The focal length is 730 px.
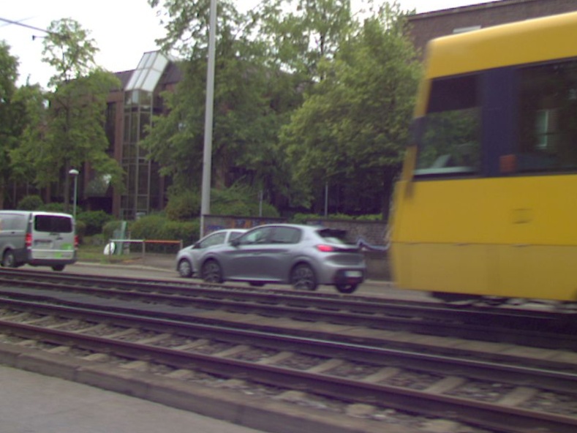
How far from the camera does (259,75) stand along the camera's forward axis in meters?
38.4

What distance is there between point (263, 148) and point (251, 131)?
1879 millimetres

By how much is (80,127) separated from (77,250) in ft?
70.1

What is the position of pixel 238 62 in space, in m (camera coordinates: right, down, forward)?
(-2.41, -6.93, 33.59)

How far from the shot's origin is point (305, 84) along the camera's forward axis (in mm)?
40863

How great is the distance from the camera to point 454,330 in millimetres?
8925

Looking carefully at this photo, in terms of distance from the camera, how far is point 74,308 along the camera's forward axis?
11.9 meters

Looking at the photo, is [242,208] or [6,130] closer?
[242,208]

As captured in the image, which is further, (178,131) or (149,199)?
(149,199)

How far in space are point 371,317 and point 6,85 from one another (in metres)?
41.7

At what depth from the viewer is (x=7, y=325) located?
1093cm

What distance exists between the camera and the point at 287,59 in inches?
1403

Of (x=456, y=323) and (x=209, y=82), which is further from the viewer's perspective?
(x=209, y=82)

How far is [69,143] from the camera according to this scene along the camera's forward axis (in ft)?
133

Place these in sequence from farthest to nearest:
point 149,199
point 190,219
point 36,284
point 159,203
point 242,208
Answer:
point 159,203
point 149,199
point 190,219
point 242,208
point 36,284

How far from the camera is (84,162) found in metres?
42.2

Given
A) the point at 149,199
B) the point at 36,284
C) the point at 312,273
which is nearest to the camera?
the point at 312,273

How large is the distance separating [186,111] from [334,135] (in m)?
12.8

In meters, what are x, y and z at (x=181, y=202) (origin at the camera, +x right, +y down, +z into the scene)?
(-6.00, -0.74, 40.21)

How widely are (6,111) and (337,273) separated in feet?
125

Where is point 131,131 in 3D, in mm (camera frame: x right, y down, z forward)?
(-10081, -5268, 45857)

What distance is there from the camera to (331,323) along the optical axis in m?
10.2

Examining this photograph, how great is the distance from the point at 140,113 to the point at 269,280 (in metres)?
32.4
